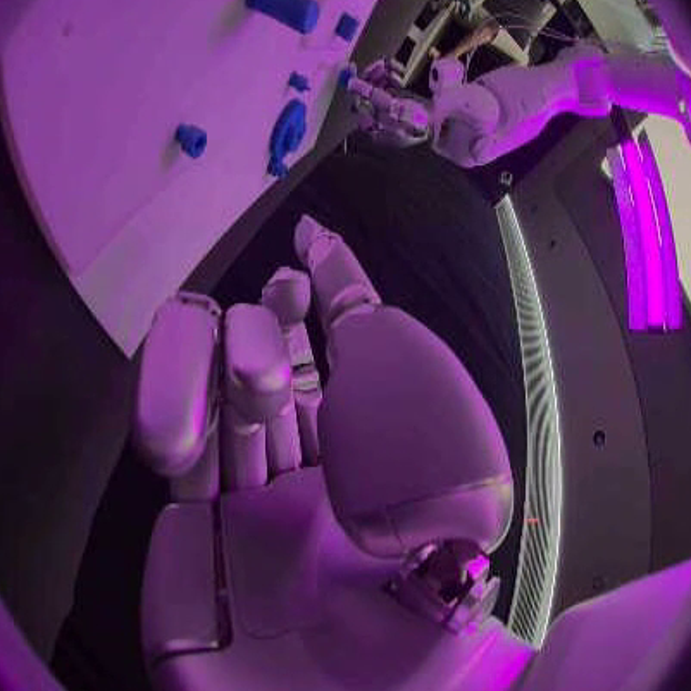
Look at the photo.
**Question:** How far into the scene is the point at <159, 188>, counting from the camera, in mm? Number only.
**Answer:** 102

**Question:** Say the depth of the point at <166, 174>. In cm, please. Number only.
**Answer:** 10.1

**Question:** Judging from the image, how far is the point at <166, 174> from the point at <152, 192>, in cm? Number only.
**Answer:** 1.2

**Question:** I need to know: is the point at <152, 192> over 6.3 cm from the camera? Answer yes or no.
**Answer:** yes

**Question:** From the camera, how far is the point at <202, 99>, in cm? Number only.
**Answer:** 8.9

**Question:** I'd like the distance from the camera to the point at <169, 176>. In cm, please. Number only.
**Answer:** 10.5

